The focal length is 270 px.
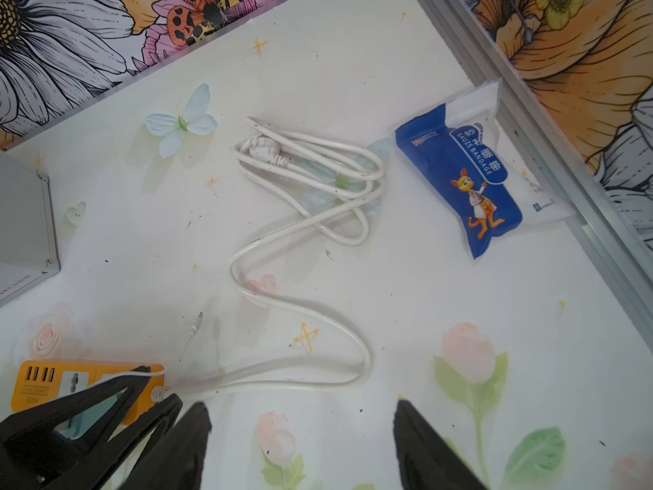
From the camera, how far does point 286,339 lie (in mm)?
272

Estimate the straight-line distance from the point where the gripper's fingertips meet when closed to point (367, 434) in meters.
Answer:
0.185

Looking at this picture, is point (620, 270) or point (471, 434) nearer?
point (471, 434)

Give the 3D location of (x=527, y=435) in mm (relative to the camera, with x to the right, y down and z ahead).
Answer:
(159, 142, 230)

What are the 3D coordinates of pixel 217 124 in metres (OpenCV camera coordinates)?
(-0.150, -0.152, 0.366)

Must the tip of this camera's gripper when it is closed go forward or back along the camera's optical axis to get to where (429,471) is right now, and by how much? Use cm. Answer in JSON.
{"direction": "back", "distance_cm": 2.3}

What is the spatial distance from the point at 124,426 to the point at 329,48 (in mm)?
456

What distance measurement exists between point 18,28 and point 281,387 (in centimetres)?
54.6

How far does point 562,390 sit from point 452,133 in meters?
0.223

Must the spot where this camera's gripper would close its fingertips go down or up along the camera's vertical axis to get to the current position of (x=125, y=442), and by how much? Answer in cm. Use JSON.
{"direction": "down", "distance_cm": 5.9}

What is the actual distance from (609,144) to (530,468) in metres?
0.290

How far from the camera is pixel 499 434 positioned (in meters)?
0.232

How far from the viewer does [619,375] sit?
0.236 meters

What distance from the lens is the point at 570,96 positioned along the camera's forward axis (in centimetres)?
32.5

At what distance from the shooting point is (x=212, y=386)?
10.47 inches

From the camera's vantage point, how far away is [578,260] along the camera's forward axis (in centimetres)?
26.5

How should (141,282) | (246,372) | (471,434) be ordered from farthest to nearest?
1. (141,282)
2. (246,372)
3. (471,434)

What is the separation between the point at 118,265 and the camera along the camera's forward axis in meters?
0.322

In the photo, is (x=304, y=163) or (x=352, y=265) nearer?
(x=352, y=265)

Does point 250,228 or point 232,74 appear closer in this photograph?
point 250,228

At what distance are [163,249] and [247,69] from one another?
0.262m

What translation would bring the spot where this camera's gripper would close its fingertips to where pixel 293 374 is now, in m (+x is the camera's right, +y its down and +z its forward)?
(-0.024, 0.064, 0.169)

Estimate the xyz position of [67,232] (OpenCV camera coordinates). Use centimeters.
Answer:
(-36.0, -1.6, 34.7)

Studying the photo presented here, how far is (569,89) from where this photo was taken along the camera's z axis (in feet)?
1.065

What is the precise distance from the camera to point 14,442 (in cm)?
14.4

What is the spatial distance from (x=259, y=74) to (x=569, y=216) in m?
0.381

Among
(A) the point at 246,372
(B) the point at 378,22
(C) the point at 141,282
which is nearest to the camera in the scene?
(A) the point at 246,372
